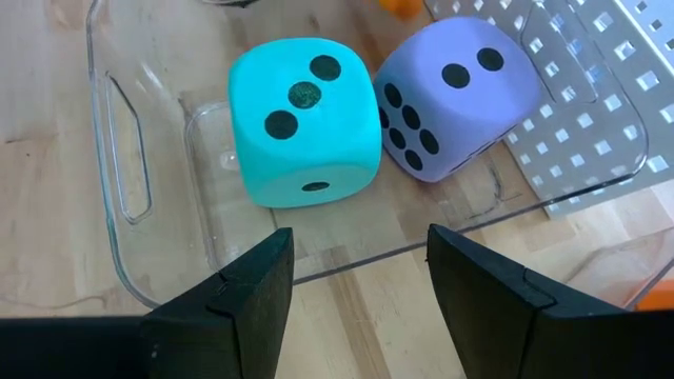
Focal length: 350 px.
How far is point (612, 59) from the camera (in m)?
0.187
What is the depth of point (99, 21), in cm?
28.4
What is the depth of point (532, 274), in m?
0.072
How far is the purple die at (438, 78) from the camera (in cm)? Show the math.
Actual size ≈ 7.9 cm
Endpoints: (408, 39), (489, 144)
Apparent size = sqrt((489 - 408)^2 + (144 - 39)^2) = 133 px
Depth = focal length * actual size / apparent size = 350 * 7.9 / 133 = 20.8 cm
